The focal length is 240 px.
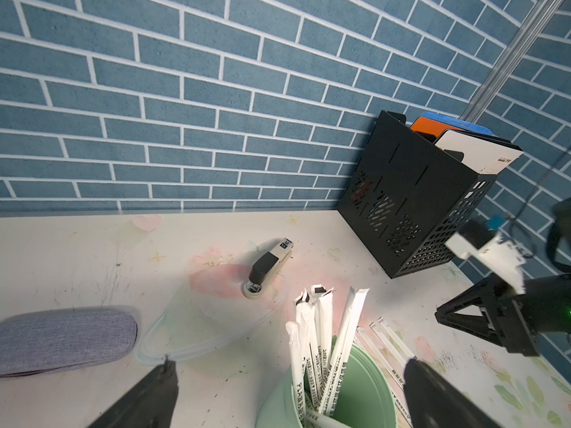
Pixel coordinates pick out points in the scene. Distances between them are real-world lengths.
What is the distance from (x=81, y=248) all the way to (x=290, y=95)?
1.488ft

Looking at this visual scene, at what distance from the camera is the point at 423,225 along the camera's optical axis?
0.488 meters

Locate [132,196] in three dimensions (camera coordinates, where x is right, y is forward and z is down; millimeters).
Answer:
(-313, 507, -32)

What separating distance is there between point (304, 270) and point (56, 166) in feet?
1.586

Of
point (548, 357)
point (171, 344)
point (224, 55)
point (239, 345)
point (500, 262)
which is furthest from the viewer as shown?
point (548, 357)

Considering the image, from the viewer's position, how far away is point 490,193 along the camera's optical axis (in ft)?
2.165

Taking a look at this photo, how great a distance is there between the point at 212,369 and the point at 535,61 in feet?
2.985

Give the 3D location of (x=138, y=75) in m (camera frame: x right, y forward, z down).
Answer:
(-0.228, 0.393, -0.199)

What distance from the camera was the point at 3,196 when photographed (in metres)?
0.430

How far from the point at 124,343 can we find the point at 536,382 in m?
0.779

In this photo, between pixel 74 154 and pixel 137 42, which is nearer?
pixel 137 42

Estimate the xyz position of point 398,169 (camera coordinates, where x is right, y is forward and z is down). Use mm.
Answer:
(246, 528, -88)

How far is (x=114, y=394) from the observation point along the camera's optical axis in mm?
283

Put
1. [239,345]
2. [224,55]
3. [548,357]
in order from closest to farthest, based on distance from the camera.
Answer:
[239,345] → [224,55] → [548,357]

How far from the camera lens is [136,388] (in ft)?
0.253

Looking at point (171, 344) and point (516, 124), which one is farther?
point (516, 124)

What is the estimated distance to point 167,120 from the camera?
0.444 metres

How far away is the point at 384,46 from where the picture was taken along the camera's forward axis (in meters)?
0.502

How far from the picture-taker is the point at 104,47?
36.1 centimetres

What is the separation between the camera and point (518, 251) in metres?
0.276

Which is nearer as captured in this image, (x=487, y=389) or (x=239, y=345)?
(x=239, y=345)

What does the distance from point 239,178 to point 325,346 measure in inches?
17.15

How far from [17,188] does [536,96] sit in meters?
1.089
